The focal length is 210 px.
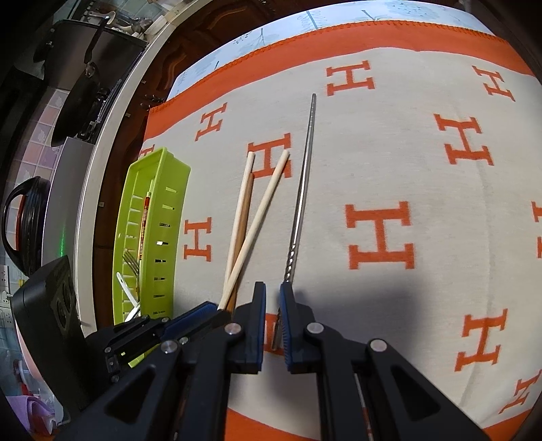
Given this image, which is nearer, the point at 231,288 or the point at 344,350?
the point at 344,350

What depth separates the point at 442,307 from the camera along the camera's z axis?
96 millimetres

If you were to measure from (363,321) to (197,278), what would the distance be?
0.16 metres

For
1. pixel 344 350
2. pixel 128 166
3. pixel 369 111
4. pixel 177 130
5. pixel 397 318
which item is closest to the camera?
pixel 344 350

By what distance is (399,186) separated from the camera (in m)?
0.12

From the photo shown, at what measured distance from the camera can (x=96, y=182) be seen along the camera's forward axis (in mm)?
311

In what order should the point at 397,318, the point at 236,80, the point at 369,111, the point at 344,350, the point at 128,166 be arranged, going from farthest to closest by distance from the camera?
1. the point at 128,166
2. the point at 236,80
3. the point at 369,111
4. the point at 397,318
5. the point at 344,350

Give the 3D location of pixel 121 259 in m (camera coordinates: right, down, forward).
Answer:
(-0.226, 0.038, 0.251)

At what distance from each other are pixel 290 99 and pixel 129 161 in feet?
1.42

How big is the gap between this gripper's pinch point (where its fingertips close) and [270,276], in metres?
0.03

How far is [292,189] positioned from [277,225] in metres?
0.03

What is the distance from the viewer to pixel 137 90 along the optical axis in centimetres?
37.3

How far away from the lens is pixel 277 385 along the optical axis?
0.14 m

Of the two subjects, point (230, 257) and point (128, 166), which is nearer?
point (230, 257)

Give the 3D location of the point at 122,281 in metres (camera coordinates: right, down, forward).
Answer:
(-0.216, 0.069, 0.237)

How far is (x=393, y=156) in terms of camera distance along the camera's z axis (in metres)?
0.12

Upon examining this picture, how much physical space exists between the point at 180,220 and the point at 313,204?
16.2 cm

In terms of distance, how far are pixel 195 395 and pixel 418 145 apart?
0.612ft

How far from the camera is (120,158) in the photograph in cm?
37.3

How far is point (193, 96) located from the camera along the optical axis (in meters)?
0.27

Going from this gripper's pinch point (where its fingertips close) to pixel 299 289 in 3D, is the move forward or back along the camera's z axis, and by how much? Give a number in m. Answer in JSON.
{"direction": "forward", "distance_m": 0.020}

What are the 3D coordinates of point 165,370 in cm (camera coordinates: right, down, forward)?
(-3.7, 4.7, 5.3)

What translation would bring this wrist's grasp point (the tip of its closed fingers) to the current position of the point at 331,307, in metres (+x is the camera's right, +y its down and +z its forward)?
(0.041, 0.015, 0.006)

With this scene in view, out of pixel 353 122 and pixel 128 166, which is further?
pixel 128 166

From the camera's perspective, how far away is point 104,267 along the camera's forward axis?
341 millimetres

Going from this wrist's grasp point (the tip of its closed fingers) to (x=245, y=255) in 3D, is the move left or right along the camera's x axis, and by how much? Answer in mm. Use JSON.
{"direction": "left", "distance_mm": 24}

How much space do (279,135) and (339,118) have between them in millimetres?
57
